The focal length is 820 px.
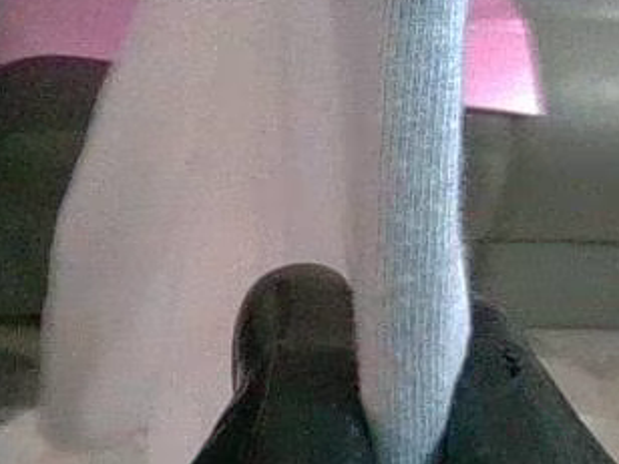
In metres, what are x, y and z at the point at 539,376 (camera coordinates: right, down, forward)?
(0.019, 0.012, 0.065)

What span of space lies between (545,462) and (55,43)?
0.829 m

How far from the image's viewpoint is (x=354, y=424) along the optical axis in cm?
6.1

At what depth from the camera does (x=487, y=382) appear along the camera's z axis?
64 mm

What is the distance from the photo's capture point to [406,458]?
63 millimetres

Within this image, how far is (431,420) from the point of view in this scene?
63mm

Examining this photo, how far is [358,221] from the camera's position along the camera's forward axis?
0.065 meters

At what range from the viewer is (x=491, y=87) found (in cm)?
81.8

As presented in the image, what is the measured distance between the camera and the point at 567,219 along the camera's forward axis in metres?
0.906

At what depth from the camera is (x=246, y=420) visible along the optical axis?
0.062m

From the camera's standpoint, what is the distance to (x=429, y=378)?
6.3 cm

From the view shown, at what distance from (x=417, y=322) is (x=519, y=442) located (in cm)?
1.2

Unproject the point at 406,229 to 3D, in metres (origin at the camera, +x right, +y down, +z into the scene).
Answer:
(0.007, 0.000, 0.063)

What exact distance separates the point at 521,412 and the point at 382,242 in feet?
0.055

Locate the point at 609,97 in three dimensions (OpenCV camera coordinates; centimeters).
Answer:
(31.2, -14.0, 84.6)
